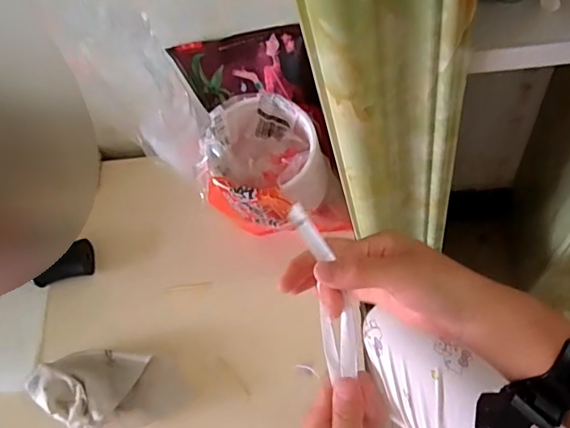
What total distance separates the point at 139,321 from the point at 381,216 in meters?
0.330

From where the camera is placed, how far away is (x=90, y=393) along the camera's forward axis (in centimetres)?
56.0

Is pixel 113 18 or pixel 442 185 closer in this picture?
pixel 442 185

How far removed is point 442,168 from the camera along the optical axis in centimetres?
40.7

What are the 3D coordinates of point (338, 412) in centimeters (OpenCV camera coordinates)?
(3.4, 12.5, 28.3)

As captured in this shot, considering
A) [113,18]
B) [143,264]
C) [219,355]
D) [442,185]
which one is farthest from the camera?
[143,264]

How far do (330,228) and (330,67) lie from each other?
0.309m

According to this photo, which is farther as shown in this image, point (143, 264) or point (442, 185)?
point (143, 264)

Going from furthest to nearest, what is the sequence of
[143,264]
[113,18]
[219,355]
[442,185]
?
[143,264] > [219,355] > [113,18] > [442,185]

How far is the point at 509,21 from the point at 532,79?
33.2cm

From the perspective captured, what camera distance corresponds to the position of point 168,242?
664 mm

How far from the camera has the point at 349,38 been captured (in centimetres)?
28.1

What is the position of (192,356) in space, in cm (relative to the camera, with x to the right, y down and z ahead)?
(-10.5, 17.5, 59.1)

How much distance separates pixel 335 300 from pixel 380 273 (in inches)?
1.31

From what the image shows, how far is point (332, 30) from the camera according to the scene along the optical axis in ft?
0.909

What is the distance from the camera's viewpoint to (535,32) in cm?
30.8

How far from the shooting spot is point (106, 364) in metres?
0.592

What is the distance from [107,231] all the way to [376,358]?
43.4 cm

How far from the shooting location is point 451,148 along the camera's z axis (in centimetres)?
38.4

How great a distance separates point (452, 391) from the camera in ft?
1.522

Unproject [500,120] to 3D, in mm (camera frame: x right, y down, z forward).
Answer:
(315, -134, 668)

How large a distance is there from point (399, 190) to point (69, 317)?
44.6 cm
